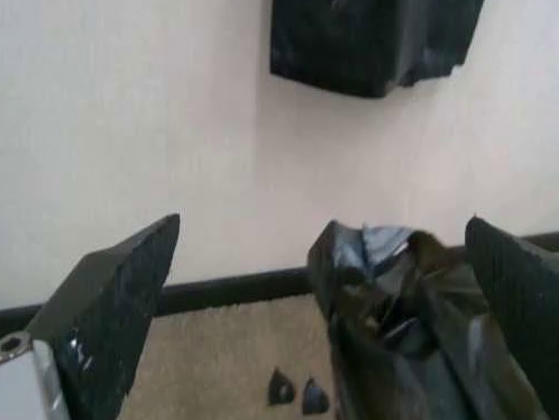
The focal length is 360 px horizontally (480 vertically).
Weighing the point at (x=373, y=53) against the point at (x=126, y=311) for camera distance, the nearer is the point at (x=126, y=311).
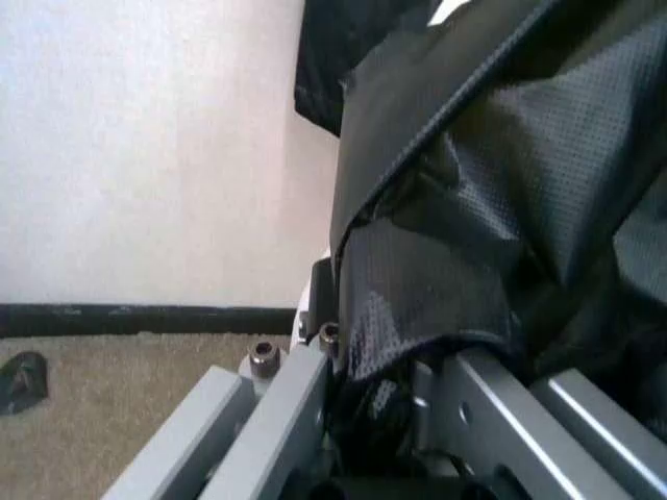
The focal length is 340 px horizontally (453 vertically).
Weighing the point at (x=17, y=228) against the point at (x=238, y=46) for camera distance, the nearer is the point at (x=238, y=46).
